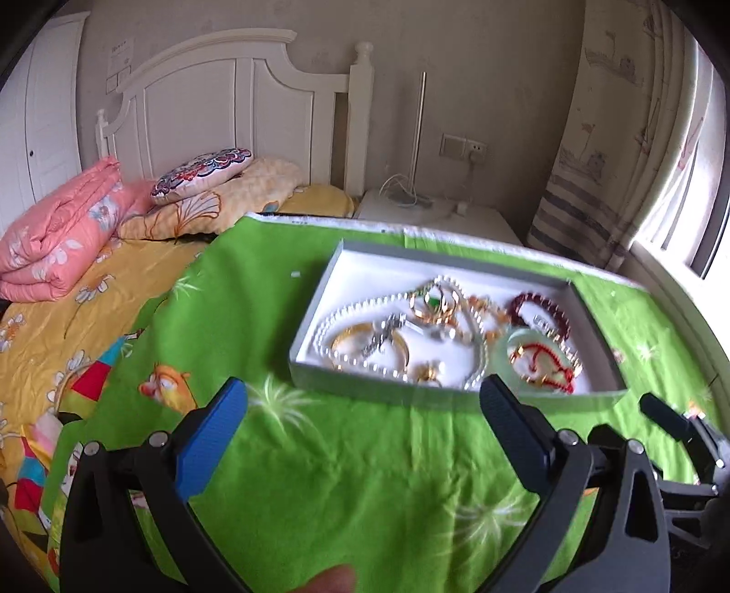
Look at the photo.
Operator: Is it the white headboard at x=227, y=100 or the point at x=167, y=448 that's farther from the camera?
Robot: the white headboard at x=227, y=100
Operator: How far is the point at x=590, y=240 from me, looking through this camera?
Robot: approximately 60.4 cm
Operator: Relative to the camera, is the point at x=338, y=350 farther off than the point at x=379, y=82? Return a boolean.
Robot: false
